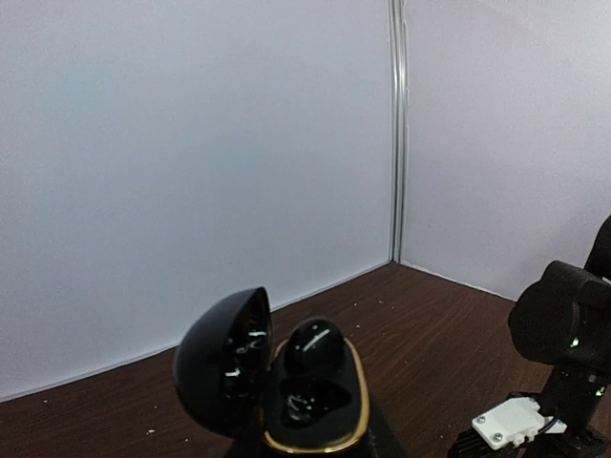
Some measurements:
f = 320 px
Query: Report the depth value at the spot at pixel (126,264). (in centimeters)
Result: 47.7 cm
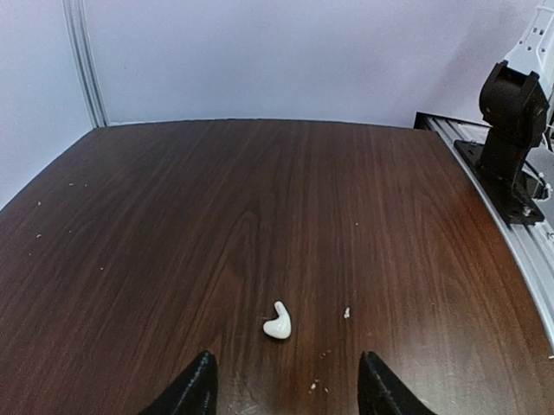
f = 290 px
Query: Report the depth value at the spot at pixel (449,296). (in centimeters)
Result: 20.7 cm
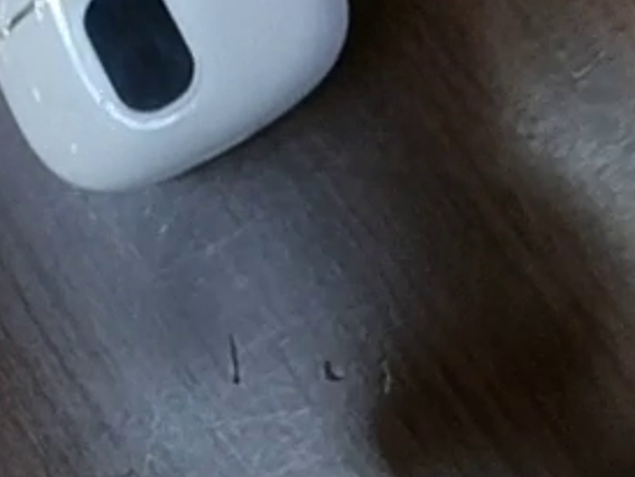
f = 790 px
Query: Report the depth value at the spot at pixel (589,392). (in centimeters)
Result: 11.7 cm
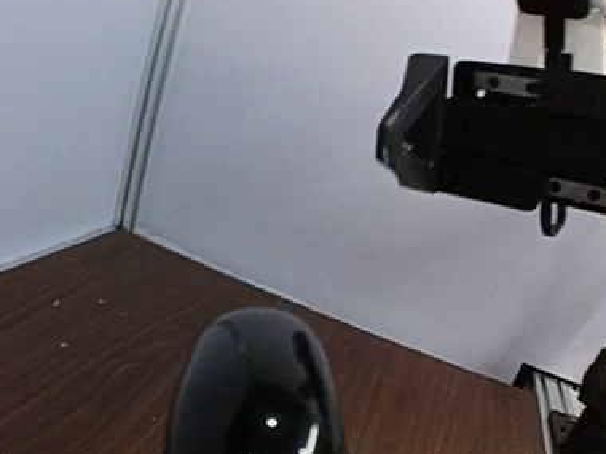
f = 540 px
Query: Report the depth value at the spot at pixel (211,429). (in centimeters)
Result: 7.4 cm
